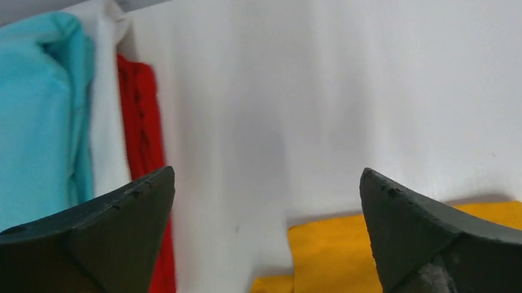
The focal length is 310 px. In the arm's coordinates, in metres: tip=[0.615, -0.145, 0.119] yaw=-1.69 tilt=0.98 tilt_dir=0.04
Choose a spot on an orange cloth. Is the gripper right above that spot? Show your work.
Orange cloth: pixel (333, 265)
Where the gripper would land: (295, 169)
Error right in the picture ≈ 0.029 m
Error up in the picture ≈ -0.071 m
Picture right, in the arm's axes = (cos(yaw), sin(yaw)) = (cos(-1.69), sin(-1.69)) = (-0.119, -0.993)
Picture up, in the arm's axes = (-sin(yaw), cos(yaw)) = (0.993, -0.119)
Move = error right × picture right + error up × picture up = 0.029 × (-0.119, -0.993) + (-0.071) × (0.993, -0.119) = (-0.074, -0.020) m
New position = tip + move = (0.615, -0.145) + (-0.074, -0.020) = (0.541, -0.165) m
Distance to move = √((-0.074)² + (-0.020)²) = 0.077 m
Lined up (within 0.02 m)? 0.077 ≥ 0.02, so no
